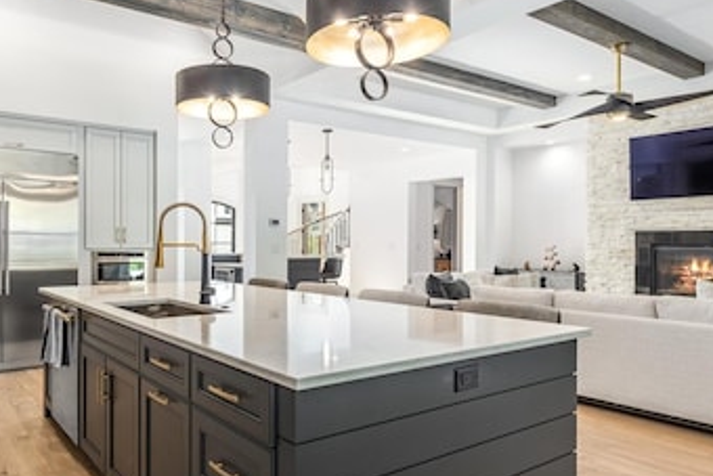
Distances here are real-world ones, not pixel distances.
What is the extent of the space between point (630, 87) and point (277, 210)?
4.56 metres

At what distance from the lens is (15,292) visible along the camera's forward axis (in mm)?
4518

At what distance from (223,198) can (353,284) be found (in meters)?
3.37

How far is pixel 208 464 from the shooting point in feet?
5.45

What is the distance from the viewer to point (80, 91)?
4.99 m

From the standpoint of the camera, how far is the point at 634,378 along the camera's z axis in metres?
4.22

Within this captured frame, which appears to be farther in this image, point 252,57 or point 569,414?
point 252,57

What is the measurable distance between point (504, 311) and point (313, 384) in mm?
1755

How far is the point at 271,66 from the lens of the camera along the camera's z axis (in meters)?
6.17

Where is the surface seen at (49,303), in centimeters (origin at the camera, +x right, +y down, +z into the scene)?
(-195, 41, 325)

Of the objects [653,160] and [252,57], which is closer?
[252,57]

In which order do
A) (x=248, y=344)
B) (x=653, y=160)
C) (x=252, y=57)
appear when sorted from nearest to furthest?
(x=248, y=344) → (x=252, y=57) → (x=653, y=160)

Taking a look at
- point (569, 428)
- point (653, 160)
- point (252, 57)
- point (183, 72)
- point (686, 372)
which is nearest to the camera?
point (569, 428)

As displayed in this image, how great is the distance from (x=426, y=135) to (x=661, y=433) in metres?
5.72

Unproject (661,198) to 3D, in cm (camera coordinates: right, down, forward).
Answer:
(355, -47, 786)

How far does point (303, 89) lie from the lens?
20.6 feet

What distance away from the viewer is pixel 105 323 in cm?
239

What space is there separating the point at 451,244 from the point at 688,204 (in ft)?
15.8

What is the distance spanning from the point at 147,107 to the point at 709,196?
6.43m

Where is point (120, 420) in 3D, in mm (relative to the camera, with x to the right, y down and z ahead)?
(-1015, 786, 2257)

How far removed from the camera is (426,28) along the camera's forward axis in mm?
2027

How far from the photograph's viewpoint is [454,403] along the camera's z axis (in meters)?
1.81

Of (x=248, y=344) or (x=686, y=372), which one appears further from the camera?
(x=686, y=372)
